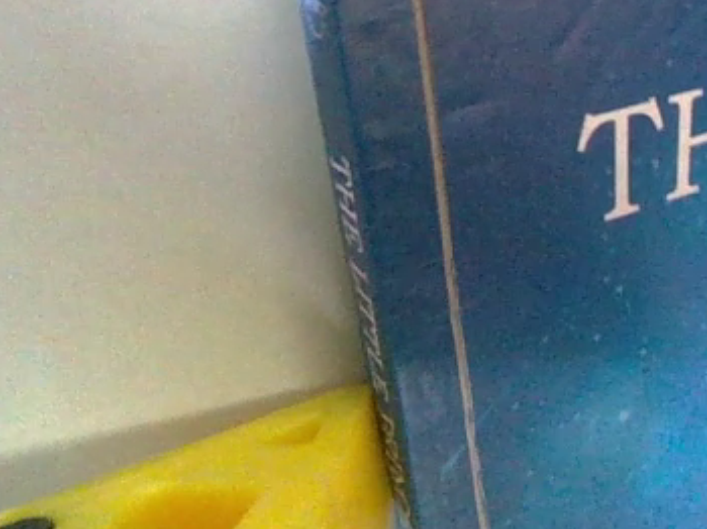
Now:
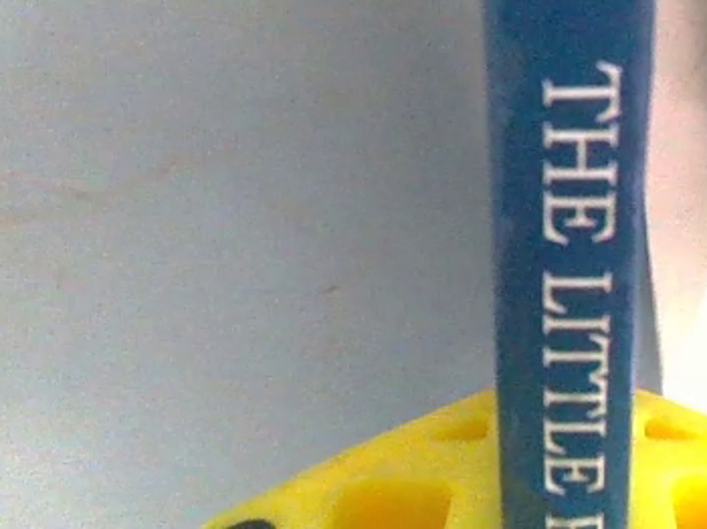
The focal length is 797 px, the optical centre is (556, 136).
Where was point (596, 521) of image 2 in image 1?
moved
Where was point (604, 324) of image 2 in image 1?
moved
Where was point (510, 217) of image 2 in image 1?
moved
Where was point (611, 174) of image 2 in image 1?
moved
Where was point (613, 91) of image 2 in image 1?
moved
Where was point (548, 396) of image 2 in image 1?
moved
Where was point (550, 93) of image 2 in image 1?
moved
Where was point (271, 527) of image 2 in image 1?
on the gripper
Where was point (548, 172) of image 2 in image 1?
moved
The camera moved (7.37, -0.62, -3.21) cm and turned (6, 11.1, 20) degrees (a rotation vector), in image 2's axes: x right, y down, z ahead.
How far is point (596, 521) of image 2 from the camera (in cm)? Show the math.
Same point in image 1: it moved, so can't triangulate
Estimated depth ≈ 5.4 cm
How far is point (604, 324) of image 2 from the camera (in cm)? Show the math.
Same point in image 1: it moved, so can't triangulate
Estimated depth ≈ 5.0 cm
